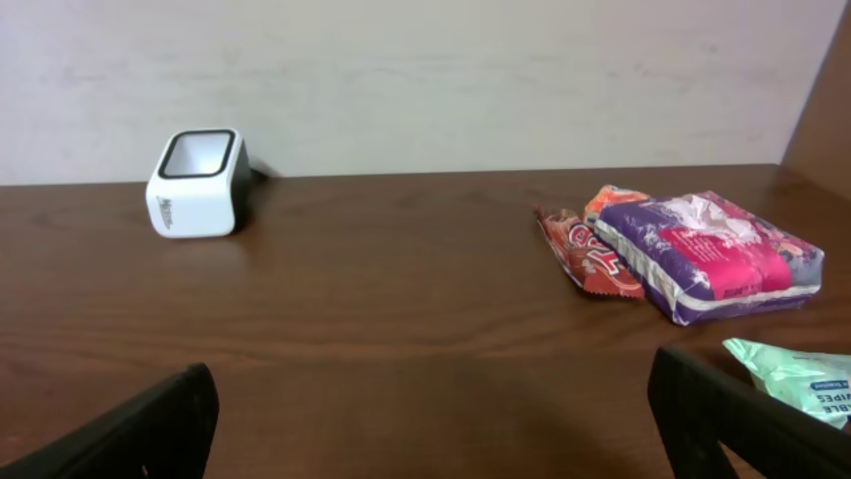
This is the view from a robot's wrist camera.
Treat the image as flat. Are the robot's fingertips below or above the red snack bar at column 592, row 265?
Below

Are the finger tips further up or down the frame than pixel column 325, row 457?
Up

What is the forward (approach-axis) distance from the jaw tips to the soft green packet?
12.4 cm

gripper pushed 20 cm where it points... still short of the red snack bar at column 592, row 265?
Yes

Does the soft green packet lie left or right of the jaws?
Right

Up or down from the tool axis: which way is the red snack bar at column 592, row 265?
Down

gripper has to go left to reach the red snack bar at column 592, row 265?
No

